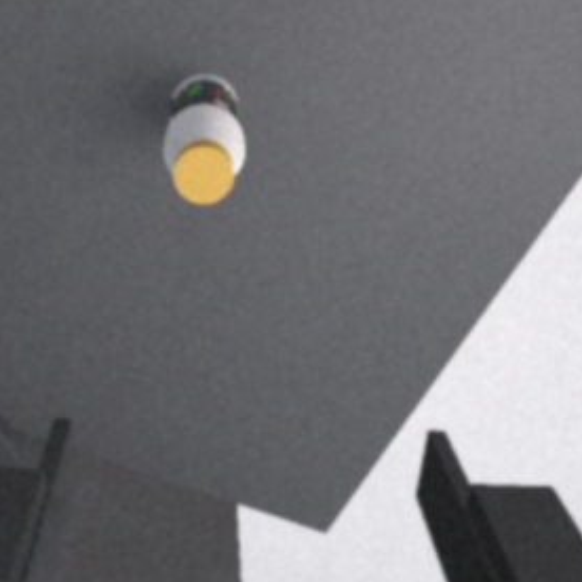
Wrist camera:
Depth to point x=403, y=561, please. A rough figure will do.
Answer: Roughly 77 inches.
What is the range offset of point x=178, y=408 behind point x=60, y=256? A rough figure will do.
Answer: Roughly 3 inches.
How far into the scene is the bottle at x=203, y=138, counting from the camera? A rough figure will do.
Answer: Roughly 14 inches.
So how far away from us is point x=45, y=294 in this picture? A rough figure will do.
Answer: Roughly 20 inches.
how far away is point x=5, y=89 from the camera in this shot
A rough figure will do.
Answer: Roughly 17 inches.
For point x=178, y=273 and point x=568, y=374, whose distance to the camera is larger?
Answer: Point x=568, y=374.
